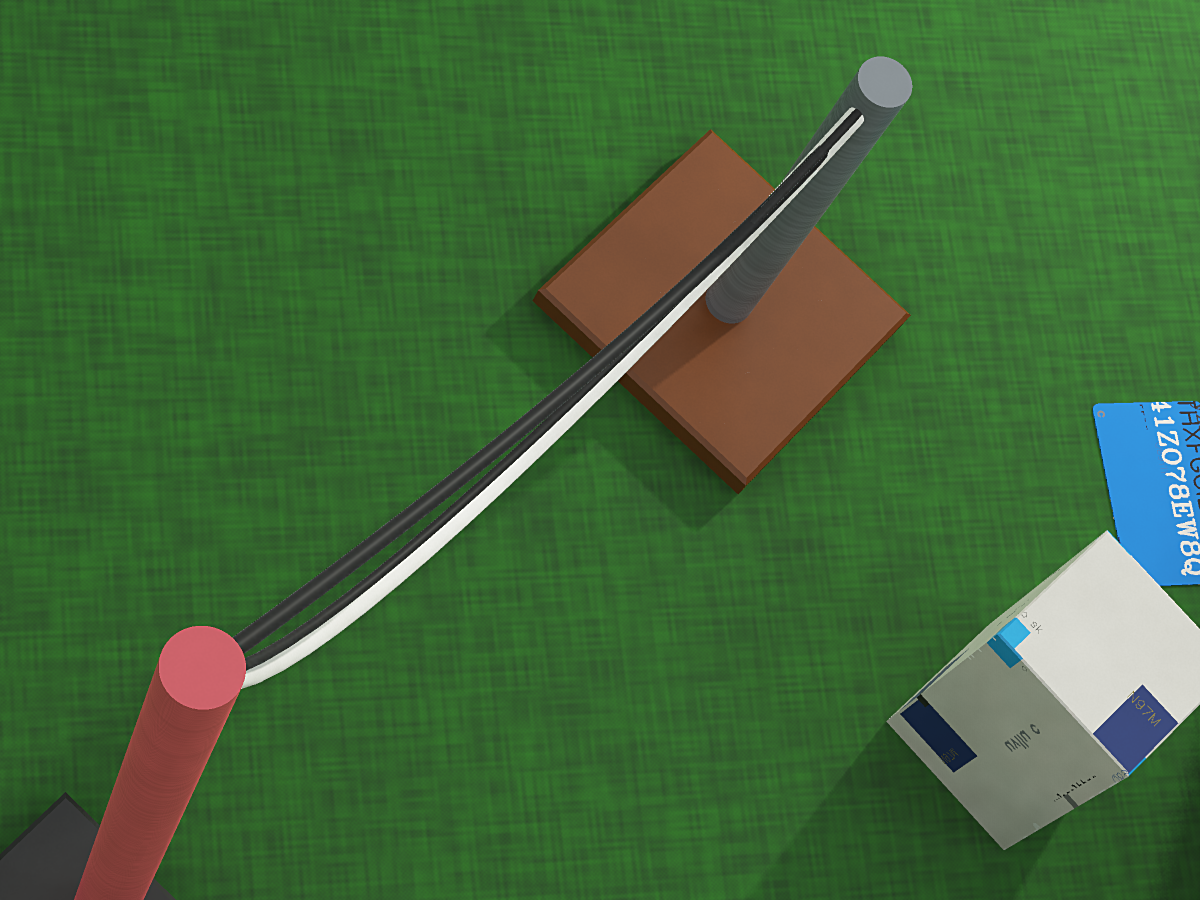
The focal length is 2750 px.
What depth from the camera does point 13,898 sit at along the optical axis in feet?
3.335

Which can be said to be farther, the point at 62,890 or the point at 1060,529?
the point at 1060,529

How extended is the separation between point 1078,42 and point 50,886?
0.621m

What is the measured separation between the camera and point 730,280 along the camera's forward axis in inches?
45.25

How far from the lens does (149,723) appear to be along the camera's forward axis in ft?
2.476

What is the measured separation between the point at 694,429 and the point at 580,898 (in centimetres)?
20.4

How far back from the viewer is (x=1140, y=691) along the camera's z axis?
3.411ft

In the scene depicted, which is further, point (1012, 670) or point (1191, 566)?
point (1191, 566)

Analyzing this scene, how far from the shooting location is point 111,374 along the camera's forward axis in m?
1.116

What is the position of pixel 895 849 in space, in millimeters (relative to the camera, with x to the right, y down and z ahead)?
(121, 164, 1126)

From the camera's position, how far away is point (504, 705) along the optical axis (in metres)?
1.107

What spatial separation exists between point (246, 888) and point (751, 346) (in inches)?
12.47

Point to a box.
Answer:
(1058, 694)

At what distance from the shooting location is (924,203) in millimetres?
1242

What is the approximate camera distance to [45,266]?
1126 millimetres

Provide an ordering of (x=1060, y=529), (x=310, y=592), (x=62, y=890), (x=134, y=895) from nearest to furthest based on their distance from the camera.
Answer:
1. (x=310, y=592)
2. (x=134, y=895)
3. (x=62, y=890)
4. (x=1060, y=529)

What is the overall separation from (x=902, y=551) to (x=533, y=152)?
23.6 centimetres

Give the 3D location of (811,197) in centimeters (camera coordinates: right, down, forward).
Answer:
(8.2, -9.8, 106.8)
